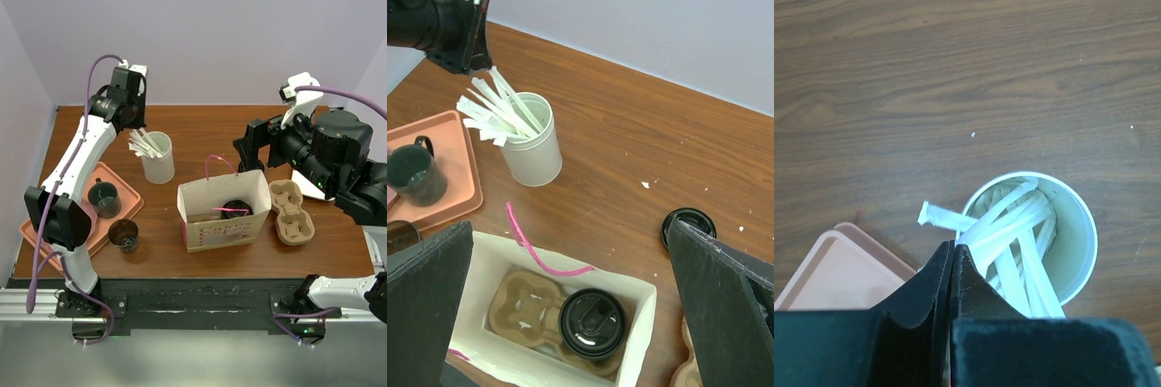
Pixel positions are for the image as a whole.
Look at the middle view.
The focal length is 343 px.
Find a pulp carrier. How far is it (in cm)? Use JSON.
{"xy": [521, 304], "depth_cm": 57.3}
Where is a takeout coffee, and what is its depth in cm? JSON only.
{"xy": [593, 322], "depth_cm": 43.8}
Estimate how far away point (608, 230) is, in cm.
62.4
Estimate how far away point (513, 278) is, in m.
0.551
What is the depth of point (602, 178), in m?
0.673
